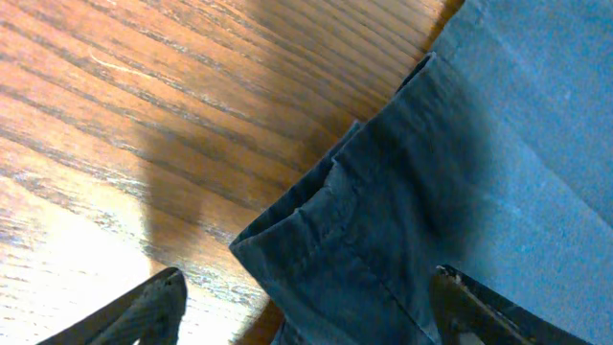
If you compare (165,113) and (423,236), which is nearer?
(165,113)

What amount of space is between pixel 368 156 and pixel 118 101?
9.7cm

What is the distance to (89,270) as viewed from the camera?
11.0 cm

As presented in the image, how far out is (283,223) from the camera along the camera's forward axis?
4.80 inches

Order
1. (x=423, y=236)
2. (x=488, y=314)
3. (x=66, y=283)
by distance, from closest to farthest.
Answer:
(x=488, y=314), (x=66, y=283), (x=423, y=236)

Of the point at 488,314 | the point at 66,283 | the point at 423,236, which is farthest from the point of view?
the point at 423,236

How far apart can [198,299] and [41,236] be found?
0.058 meters

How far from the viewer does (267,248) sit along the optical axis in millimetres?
122

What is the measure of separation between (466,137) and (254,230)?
0.105 meters

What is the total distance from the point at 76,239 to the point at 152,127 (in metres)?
0.047

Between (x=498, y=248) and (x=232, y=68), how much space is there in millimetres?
147

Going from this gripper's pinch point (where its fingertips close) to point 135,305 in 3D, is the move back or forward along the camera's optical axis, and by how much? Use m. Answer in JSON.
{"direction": "back", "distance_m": 0.027}

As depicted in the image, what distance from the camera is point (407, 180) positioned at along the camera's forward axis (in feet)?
0.448

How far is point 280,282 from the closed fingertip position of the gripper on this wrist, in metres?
0.030

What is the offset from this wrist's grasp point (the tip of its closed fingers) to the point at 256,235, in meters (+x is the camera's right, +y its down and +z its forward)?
(-0.020, -0.009, 0.029)

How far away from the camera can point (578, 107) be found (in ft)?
0.541

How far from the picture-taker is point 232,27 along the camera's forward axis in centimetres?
12.0

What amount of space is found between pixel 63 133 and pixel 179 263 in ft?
0.198

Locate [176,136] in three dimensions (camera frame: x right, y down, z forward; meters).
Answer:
(-0.049, -0.014, 0.116)

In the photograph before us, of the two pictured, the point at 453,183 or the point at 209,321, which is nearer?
the point at 209,321

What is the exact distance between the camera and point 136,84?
11.1 cm

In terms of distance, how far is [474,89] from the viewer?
0.147m

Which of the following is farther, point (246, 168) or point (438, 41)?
point (438, 41)

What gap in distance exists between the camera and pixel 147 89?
0.112 m

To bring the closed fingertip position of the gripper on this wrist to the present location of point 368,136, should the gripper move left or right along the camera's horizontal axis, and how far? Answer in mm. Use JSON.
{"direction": "right", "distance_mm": 26}

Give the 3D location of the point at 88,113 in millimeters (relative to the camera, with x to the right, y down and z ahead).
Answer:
(-77, -21, 107)

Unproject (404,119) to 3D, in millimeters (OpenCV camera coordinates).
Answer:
(42, -23, 136)
